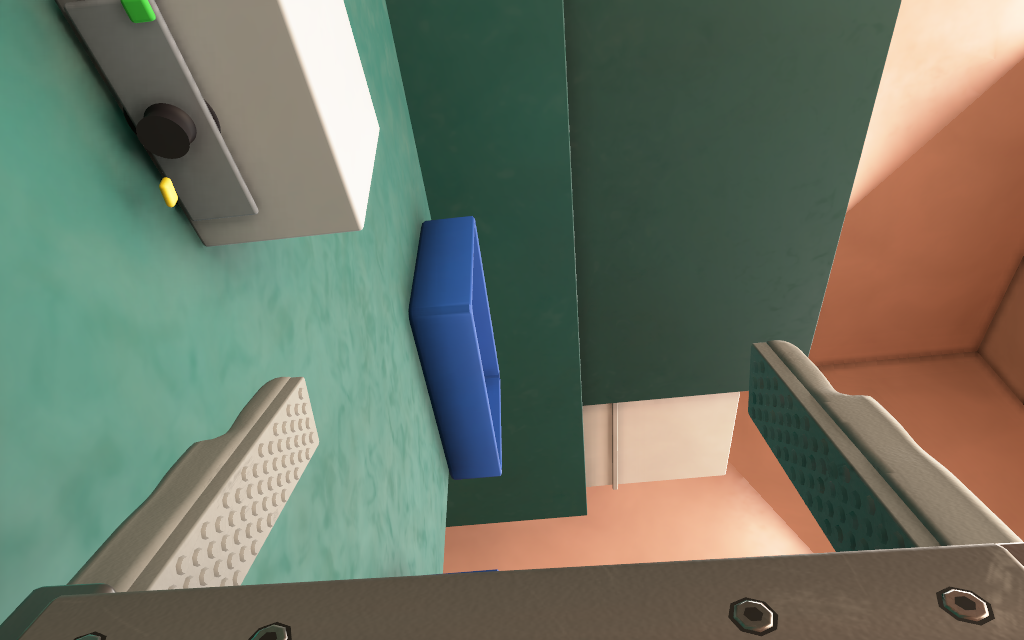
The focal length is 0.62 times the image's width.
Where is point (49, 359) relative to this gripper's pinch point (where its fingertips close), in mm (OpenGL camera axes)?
(-136, 8, -21)

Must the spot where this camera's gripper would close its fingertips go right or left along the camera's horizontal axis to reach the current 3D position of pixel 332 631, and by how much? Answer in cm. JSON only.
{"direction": "left", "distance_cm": 2.3}

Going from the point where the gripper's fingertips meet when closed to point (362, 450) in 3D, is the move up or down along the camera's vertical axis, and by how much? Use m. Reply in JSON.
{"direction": "down", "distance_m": 0.079}

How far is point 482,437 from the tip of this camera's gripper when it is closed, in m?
0.67

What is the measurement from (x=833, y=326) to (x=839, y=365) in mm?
210

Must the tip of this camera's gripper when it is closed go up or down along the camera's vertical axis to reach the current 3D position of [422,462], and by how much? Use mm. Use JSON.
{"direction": "down", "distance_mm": 136}

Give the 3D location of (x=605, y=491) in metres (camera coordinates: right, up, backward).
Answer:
(0.315, -0.578, -2.163)

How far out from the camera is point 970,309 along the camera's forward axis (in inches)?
92.24

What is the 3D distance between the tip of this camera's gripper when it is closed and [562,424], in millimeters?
1179

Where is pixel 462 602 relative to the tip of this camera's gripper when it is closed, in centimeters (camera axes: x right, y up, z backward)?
(-0.9, -1.2, 9.2)

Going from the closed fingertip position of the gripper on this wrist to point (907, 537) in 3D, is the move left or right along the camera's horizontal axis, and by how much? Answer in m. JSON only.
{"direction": "right", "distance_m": 0.053}

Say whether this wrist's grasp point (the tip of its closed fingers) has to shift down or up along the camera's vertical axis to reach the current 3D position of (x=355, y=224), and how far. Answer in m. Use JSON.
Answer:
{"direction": "up", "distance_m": 0.059}

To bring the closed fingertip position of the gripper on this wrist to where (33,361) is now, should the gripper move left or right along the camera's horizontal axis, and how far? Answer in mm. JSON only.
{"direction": "left", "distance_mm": 137}

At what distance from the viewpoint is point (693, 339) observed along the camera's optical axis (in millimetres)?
1222

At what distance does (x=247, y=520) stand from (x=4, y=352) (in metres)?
0.10

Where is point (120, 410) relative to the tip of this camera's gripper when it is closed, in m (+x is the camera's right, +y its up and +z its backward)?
(-0.133, -0.011, -0.050)

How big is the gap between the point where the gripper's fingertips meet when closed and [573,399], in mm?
1126

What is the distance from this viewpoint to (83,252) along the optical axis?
20.2cm

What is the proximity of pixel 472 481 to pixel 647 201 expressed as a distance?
0.75 meters

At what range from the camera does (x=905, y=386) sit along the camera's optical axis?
7.809 ft
